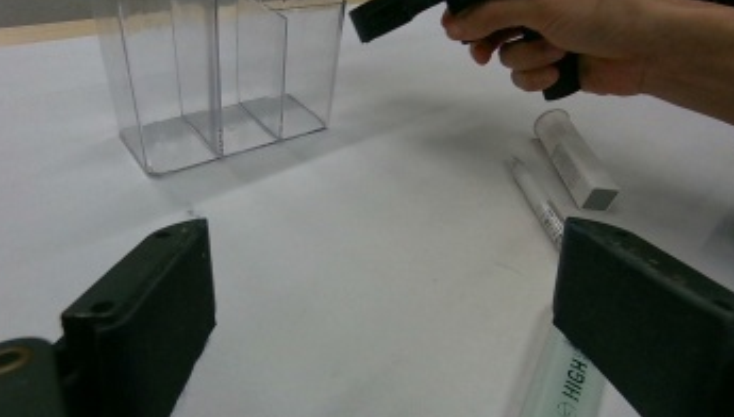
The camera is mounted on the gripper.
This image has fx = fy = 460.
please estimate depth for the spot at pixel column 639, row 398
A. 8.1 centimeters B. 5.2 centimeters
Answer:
A
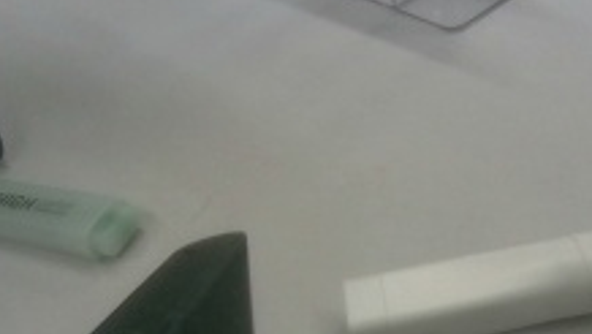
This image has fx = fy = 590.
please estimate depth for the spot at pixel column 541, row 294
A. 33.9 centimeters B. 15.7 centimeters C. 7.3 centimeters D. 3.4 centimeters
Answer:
B
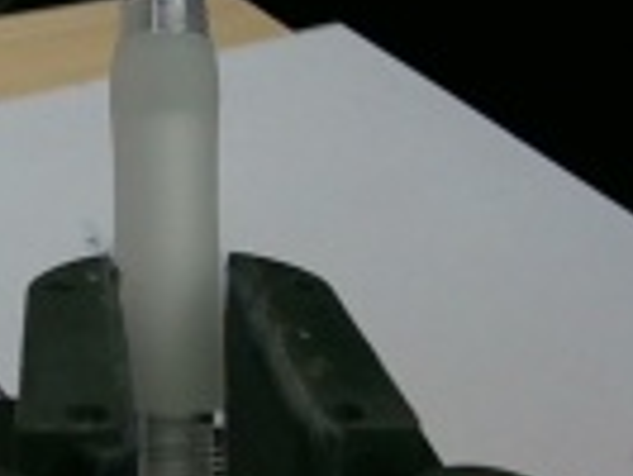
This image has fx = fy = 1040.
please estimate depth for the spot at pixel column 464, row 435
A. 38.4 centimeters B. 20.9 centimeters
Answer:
A
